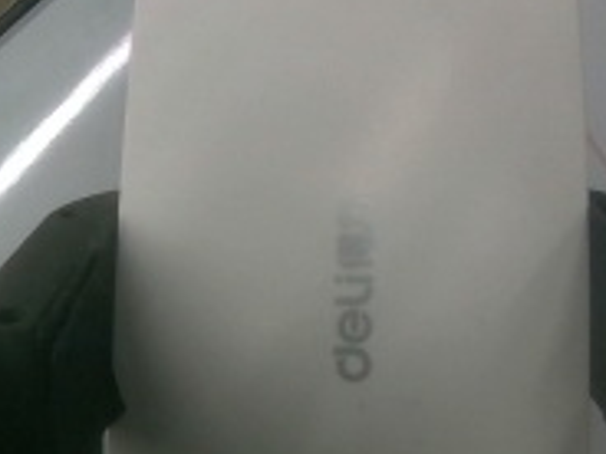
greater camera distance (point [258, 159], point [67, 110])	Point [67, 110].
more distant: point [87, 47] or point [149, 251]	Point [87, 47].
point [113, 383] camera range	88 mm.
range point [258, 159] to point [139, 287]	22 mm.
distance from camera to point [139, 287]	89 mm.
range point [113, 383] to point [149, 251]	17 mm.
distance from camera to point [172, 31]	93 mm.
